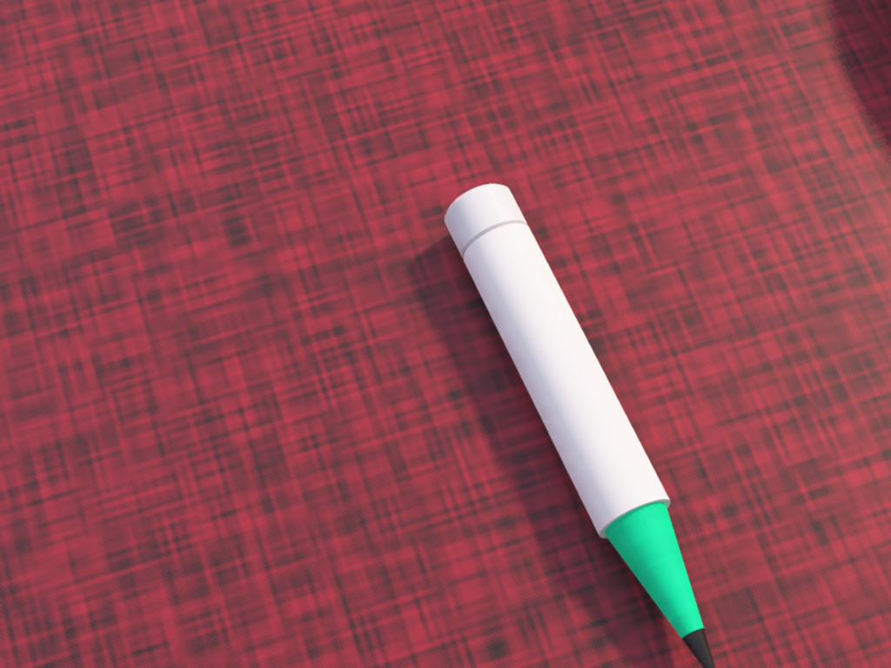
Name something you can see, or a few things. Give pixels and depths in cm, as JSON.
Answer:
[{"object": "marker", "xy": [575, 401], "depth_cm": 36.2}]

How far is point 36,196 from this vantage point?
1.320 feet

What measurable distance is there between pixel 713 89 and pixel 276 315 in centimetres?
12.0

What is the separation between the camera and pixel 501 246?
1.239 feet

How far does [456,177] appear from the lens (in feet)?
1.326

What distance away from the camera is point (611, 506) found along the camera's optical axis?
354 millimetres

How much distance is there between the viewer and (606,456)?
1.170 feet

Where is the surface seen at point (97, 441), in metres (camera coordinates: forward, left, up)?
(0.376, 0.076, -0.024)

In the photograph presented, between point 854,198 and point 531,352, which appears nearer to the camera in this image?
point 531,352

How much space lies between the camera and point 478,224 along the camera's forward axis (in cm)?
38.1

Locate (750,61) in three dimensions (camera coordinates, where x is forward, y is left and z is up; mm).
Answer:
(418, -74, 66)

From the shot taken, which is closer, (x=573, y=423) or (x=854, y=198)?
(x=573, y=423)

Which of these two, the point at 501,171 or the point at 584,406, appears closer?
the point at 584,406

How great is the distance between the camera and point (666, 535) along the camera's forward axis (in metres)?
0.353

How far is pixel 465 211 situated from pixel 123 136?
88 mm

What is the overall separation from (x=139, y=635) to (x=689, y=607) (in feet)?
0.374

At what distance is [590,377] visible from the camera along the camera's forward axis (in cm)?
36.5
